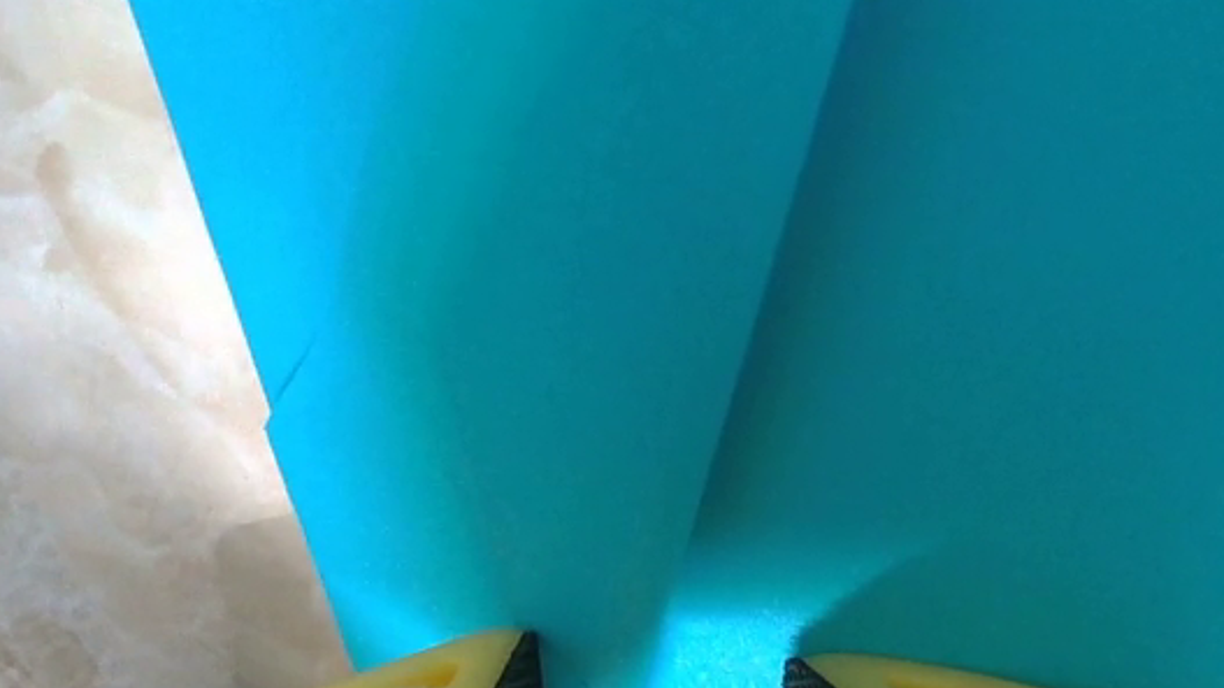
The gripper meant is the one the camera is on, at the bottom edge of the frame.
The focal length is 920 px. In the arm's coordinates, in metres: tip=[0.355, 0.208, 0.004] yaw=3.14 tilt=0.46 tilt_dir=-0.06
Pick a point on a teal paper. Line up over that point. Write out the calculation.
Teal paper: pixel (500, 56)
Where the gripper would land: (685, 672)
Gap right in the image ≈ -0.016 m
Gap up in the image ≈ 0.061 m
Image right, in the arm's axes = (cos(yaw), sin(yaw)) = (cos(3.14), sin(3.14)) = (-1.000, 0.002)
Image up, in the arm's axes = (-sin(yaw), cos(yaw)) = (-0.002, -1.000)
Move = gap right × image right + gap up × image up = -0.016 × (-1.000, 0.002) + 0.061 × (-0.002, -1.000) = (0.016, -0.061) m
Target = tip + move = (0.355, 0.208) + (0.016, -0.061) = (0.371, 0.147) m
Distance to move = √(0.016² + (-0.061)²) = 0.063 m
Lined up to begin with (within 0.02 m)? 0.063 ≥ 0.02, so no
